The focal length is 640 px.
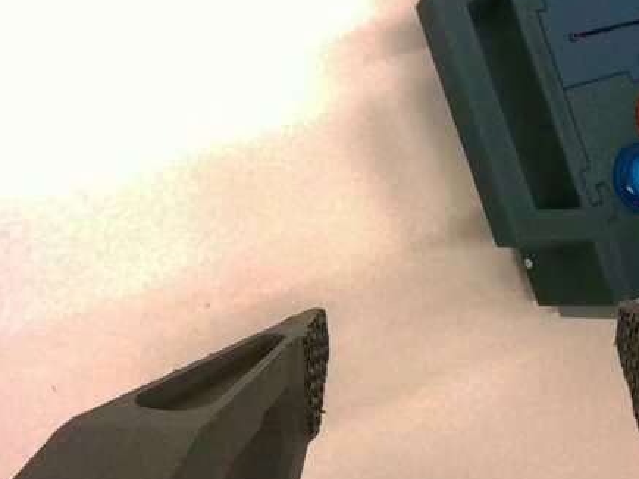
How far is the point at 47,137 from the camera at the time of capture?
0.328 metres

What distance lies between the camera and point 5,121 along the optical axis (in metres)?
0.327

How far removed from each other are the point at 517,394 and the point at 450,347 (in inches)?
1.94

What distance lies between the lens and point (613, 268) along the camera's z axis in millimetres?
271

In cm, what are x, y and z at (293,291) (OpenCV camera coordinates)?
(-1.2, 2.7, 33.8)

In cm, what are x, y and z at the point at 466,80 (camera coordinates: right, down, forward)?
(6.4, -7.0, 27.1)

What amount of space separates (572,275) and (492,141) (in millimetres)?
80

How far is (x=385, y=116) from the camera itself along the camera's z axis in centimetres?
35.5

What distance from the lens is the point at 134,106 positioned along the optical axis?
33.6 centimetres

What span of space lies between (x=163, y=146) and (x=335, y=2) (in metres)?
0.123

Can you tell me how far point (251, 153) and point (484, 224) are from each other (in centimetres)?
13.4

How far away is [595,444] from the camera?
0.354 m

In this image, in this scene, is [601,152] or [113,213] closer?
[601,152]

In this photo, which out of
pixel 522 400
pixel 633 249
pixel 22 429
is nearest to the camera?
pixel 633 249

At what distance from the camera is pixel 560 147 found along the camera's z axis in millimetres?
275

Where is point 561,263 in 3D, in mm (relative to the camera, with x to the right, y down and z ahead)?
(119, 12, 299)

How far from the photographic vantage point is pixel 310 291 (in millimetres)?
340

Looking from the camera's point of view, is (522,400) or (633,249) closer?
(633,249)

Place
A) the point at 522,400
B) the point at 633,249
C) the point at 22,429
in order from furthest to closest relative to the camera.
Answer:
the point at 522,400
the point at 22,429
the point at 633,249

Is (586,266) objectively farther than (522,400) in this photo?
No

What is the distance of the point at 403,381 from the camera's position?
1.122ft

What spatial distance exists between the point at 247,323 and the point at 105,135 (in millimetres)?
116

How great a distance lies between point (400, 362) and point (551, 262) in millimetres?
98
